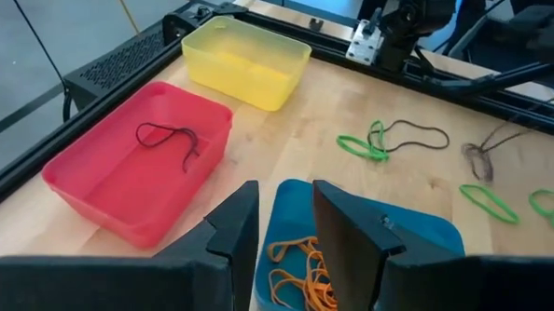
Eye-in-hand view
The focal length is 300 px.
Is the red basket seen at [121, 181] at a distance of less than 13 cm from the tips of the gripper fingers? Nope.
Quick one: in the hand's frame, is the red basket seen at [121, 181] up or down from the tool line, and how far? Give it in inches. Down by 4.3 in.
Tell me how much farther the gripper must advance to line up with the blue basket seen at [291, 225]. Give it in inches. 7.9 in.
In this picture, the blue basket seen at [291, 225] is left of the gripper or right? Right.
